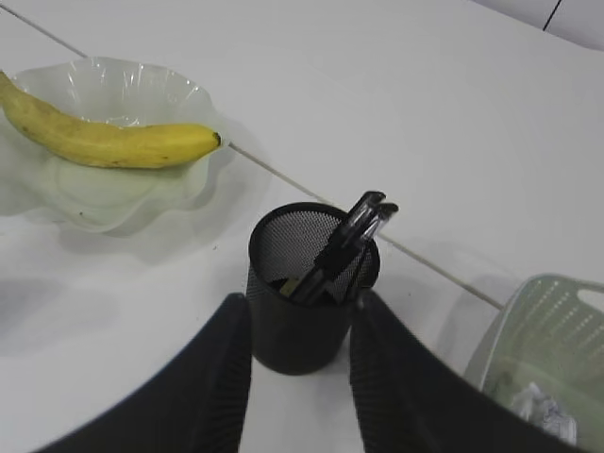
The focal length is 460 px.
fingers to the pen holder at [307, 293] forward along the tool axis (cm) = 16.8
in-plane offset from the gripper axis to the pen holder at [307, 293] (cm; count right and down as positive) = [0.9, 11.4]
